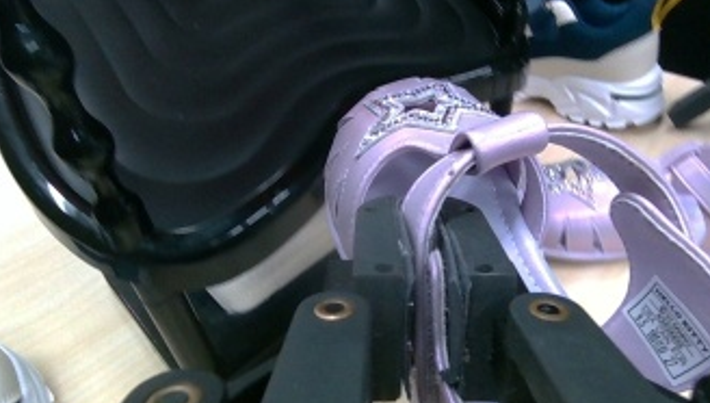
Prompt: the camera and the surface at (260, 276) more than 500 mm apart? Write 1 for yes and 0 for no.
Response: 0

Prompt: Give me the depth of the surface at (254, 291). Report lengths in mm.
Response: about 285 mm

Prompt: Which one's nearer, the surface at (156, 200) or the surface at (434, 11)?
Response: the surface at (156, 200)

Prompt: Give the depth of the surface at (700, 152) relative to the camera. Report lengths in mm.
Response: about 281 mm

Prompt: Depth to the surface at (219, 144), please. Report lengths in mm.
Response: about 210 mm

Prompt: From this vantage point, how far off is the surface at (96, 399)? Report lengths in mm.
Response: about 240 mm

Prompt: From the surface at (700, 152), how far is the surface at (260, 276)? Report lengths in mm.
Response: about 282 mm

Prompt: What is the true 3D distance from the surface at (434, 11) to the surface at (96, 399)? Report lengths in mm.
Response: about 290 mm

